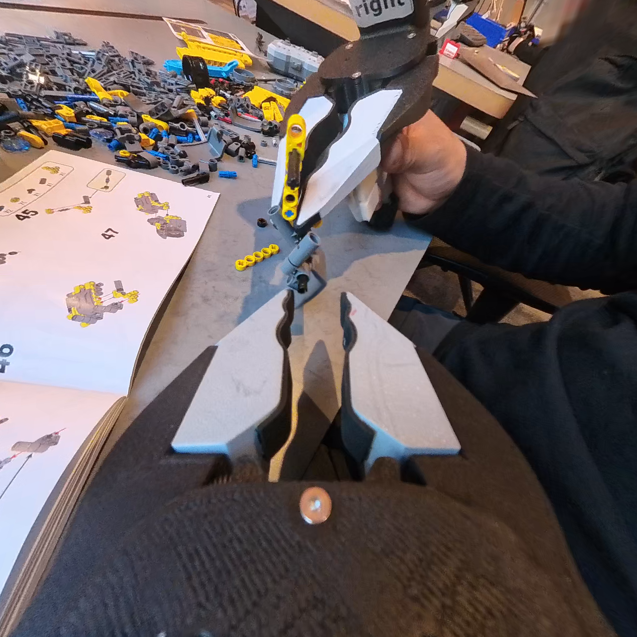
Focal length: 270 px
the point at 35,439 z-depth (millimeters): 96
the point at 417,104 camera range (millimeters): 148
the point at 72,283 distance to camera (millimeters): 139
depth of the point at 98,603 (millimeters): 39
